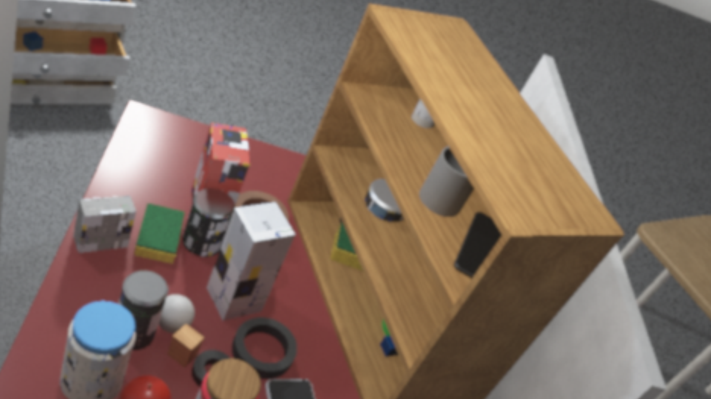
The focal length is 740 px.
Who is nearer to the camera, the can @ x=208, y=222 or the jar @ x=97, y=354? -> The jar.
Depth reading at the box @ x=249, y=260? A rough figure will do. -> 1.2 meters.
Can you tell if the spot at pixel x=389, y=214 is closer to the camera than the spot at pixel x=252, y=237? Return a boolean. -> False
